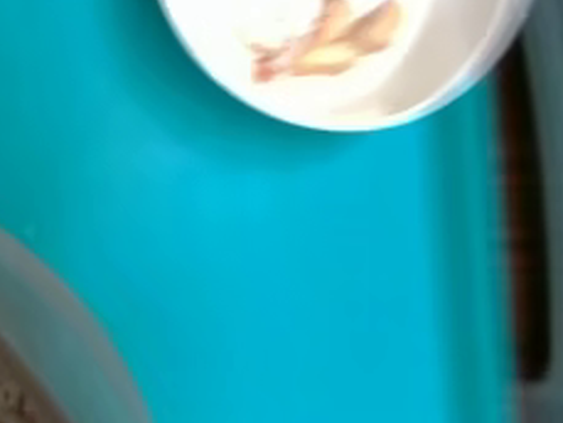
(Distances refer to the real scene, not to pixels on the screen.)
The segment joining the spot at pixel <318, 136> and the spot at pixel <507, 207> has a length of 80 mm.
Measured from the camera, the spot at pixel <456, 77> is 264 mm away.
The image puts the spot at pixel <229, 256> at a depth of 287 mm.
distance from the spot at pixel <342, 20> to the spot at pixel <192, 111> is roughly 60 mm
